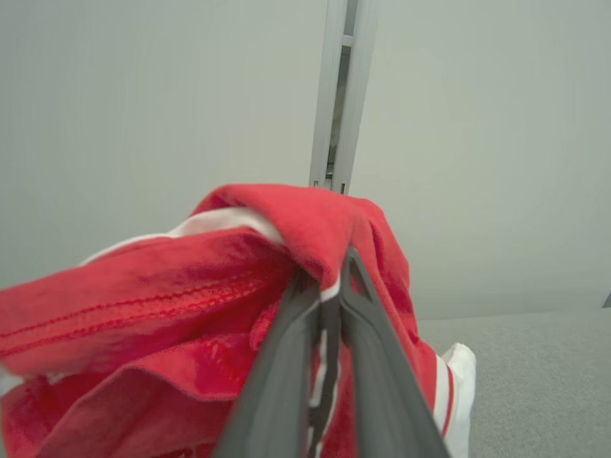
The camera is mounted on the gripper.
depth at the spot at (501, 107) - 0.633 metres
further back: the spot at (422, 228) or the spot at (67, 203) - the spot at (422, 228)
the spot at (396, 116) depth value - 0.624 metres
closest to lens, the spot at (98, 173) or the spot at (557, 249) - the spot at (98, 173)
the spot at (491, 147) depth from viewpoint - 0.661 metres
Euclidean the spot at (98, 173)–the spot at (557, 249) - 1.062 metres
